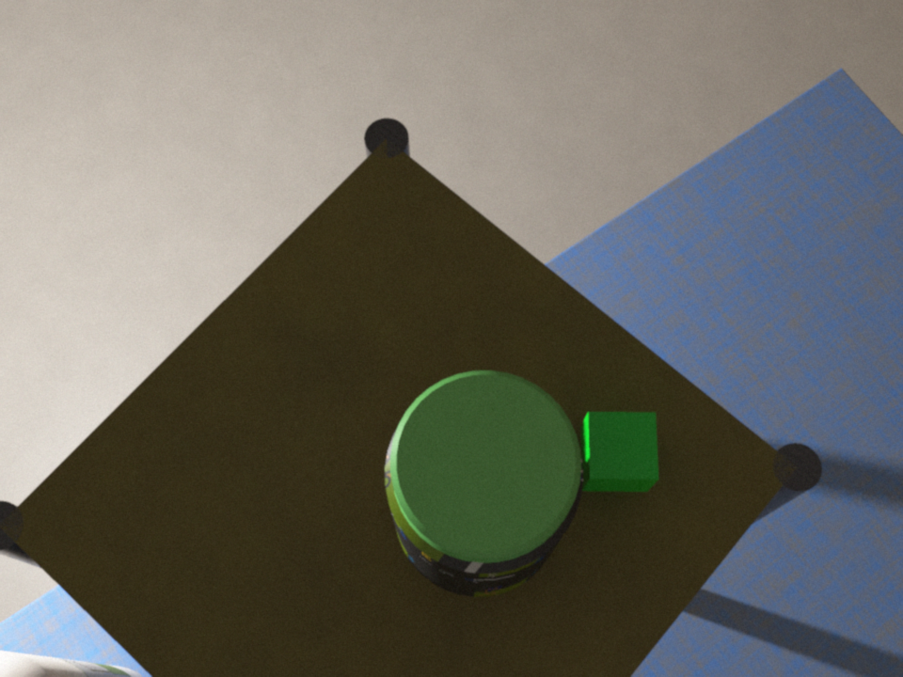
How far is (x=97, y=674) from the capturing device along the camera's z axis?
728 mm

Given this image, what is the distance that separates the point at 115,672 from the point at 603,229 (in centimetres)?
51.5

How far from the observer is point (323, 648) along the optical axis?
1.461 feet

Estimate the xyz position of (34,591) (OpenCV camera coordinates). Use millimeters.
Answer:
(-545, 331, 1491)

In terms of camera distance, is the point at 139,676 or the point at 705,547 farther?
the point at 139,676

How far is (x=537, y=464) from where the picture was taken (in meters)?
0.360

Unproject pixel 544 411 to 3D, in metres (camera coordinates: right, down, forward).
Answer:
(0.030, 0.023, 0.365)

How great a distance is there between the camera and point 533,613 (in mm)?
450

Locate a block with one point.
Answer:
[619, 451]

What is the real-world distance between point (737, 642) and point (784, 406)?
19.1 cm

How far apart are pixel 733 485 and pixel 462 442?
15.5 centimetres

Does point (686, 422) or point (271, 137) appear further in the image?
point (271, 137)

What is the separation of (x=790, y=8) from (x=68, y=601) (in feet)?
4.625

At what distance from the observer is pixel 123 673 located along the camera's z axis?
0.801m

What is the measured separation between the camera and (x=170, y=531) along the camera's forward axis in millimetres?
459

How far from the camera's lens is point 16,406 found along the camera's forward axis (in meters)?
1.568

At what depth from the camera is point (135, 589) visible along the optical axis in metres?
0.452

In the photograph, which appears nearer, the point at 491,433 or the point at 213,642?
the point at 491,433
